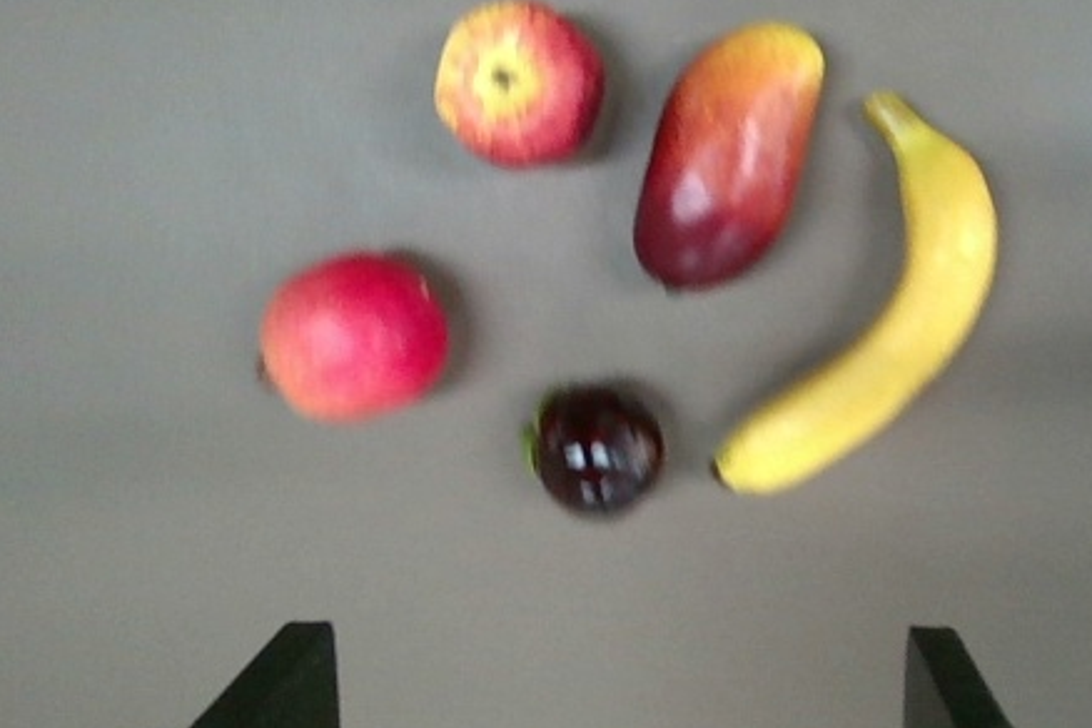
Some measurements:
**Question:** Could you tell me whether the plain pinkish-red round fruit located at 355,337 would fit into a gap 10 cm wide?
**Answer:** Yes

**Question:** Can I get the width of the small dark round fruit located at 592,437?
**Answer:** About 5.9 cm

**Question:** Can you tell how far the banana located at 858,390 is from the camera?
**Answer:** About 42.5 cm

**Question:** Estimate how far from the lens the apple located at 519,78 is.
**Answer:** About 39.0 cm

